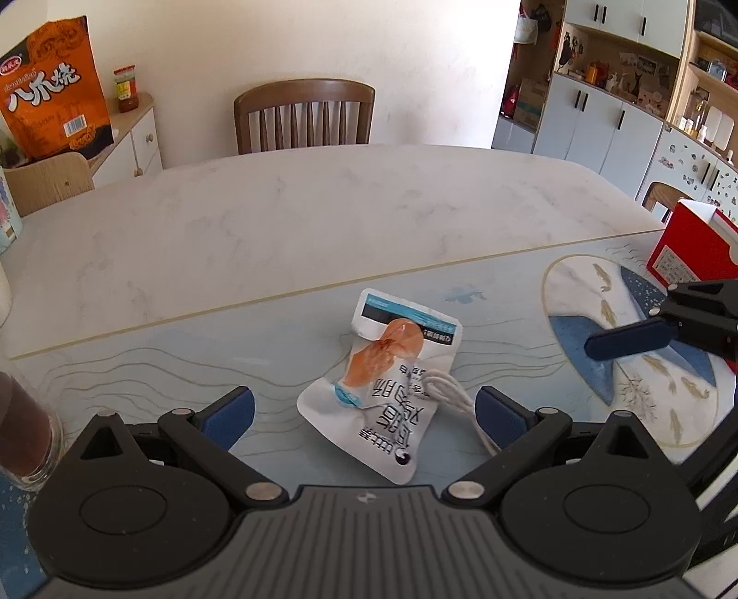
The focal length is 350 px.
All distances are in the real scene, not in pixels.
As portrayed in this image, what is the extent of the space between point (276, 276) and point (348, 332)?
0.260ft

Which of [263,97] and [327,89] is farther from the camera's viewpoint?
[327,89]

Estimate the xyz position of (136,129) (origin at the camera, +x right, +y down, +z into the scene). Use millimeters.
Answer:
(-531, -416, 592)

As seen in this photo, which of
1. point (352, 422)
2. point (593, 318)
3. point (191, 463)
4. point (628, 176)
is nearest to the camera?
point (191, 463)

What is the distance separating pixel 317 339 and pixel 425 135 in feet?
3.916

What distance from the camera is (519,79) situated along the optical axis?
2.271 m

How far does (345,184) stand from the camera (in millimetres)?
391

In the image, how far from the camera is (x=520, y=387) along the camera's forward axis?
0.210 meters

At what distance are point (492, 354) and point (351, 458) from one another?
0.399 feet

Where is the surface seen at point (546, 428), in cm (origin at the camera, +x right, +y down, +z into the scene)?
(5.2, 3.5, 8.7)

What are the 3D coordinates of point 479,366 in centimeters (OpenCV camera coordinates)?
(7.6, 3.8, 22.1)

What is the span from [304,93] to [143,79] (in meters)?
0.498

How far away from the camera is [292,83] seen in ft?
2.673

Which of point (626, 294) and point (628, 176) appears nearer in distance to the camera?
point (626, 294)

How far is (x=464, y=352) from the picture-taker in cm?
22.8

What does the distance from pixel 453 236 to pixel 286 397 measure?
0.227 meters

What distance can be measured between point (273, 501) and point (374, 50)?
1.200 meters

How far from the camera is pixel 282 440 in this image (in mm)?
173

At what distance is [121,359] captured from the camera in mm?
193

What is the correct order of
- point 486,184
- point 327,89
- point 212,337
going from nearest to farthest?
1. point 212,337
2. point 486,184
3. point 327,89

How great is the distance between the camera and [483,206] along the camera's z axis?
0.389 metres

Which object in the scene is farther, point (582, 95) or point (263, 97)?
point (582, 95)

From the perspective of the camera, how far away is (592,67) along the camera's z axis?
65.31 inches
